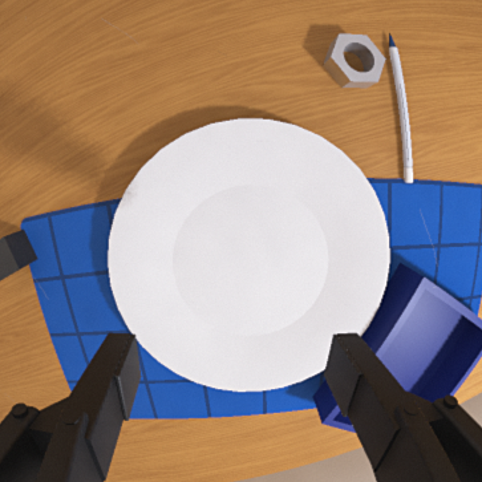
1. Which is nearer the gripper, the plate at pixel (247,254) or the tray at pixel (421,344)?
The plate.
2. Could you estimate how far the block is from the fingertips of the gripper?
About 20.3 centimetres.
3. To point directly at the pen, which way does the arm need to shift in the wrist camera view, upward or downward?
Up.
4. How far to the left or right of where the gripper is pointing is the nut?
Right by 10.3 centimetres.
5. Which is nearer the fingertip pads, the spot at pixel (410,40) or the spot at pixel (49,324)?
The spot at pixel (49,324).
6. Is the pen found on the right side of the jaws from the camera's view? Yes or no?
Yes.
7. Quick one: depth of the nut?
About 16.5 centimetres.
